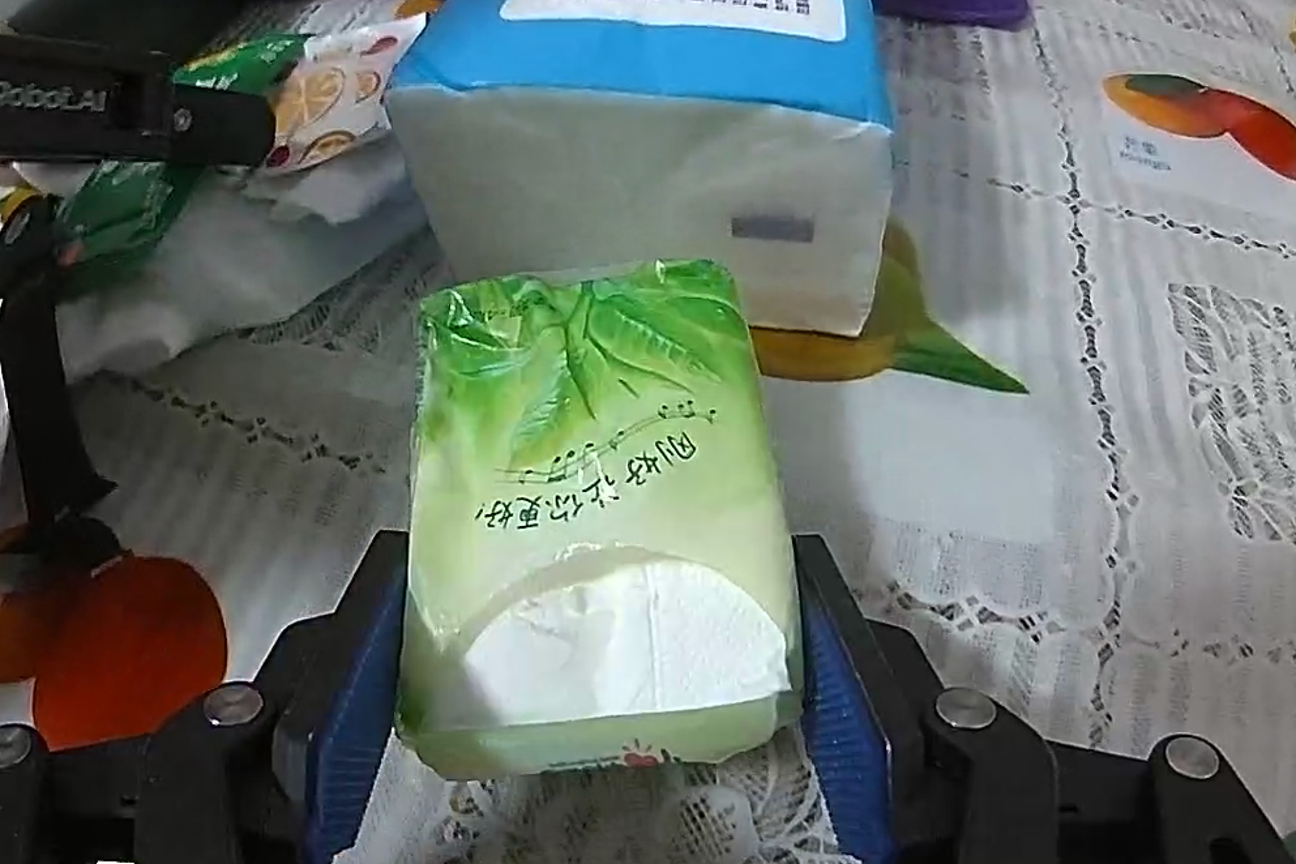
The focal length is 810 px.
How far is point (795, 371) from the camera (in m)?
0.153
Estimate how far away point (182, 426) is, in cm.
15.8
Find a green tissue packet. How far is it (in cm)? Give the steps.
Location: (599, 544)
Edges: (410, 530), (783, 505)
Span in the image = √((783 - 410)² + (530 - 505)²) = 374 px
Real span ≈ 5.0 cm
Distance = focal length · real span / span in the image = 810 · 5.0 / 374 = 10.8 cm
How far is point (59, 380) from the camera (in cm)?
14.6
